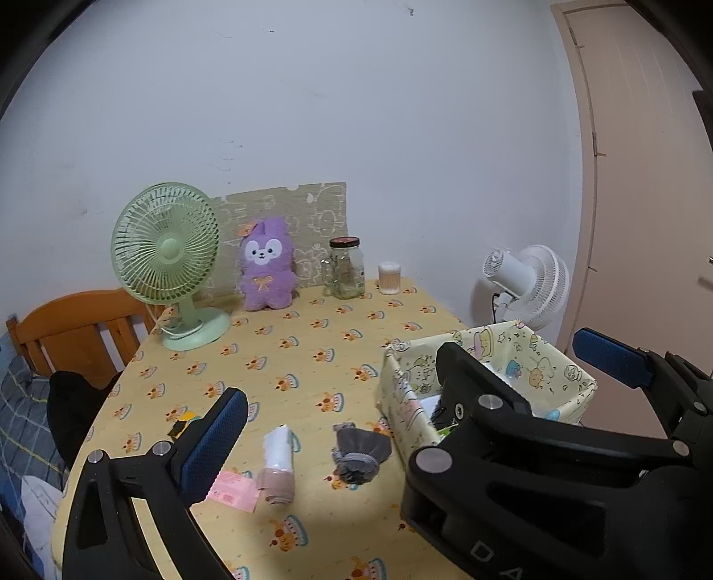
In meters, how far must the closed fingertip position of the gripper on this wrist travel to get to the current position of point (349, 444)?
0.153

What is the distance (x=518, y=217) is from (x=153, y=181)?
3.853 feet

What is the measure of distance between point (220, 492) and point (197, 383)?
22.3 centimetres

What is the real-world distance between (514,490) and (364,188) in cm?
74.6

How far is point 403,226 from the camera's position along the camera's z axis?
75.8 centimetres

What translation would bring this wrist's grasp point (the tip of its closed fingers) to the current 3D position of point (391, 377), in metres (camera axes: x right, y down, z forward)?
(0.031, 0.030, 0.136)

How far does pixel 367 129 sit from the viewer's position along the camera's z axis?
2.026ft

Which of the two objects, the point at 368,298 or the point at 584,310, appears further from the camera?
the point at 584,310

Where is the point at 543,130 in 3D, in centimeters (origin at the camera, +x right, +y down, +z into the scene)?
(71.6, -70.6, 71.3)

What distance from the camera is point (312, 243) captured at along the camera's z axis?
0.717 m

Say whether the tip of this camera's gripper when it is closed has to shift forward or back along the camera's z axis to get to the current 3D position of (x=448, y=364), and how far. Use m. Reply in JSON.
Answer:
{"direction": "back", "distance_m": 0.027}

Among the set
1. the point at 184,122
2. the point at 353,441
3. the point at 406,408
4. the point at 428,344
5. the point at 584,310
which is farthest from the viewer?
the point at 584,310

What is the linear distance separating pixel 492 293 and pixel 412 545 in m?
0.925

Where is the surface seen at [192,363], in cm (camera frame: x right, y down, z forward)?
(-31.1, 9.5, 43.7)

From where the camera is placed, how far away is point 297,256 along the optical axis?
72.1 centimetres

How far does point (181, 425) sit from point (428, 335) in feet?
1.422

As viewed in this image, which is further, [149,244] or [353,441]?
[149,244]

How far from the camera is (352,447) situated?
0.806 feet

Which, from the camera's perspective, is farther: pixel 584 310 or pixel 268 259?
pixel 584 310

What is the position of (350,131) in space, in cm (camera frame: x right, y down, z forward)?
(-2.3, -47.6, 61.1)

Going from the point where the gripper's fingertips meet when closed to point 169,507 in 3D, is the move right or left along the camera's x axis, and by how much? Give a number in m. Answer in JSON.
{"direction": "left", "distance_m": 0.046}

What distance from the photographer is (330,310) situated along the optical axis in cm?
61.9

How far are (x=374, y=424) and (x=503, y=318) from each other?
658 millimetres

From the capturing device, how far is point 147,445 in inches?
10.16

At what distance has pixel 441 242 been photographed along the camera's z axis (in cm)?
81.0

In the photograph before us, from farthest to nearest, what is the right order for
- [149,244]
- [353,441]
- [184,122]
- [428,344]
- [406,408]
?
[184,122], [149,244], [428,344], [353,441], [406,408]

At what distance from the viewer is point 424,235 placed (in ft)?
2.578
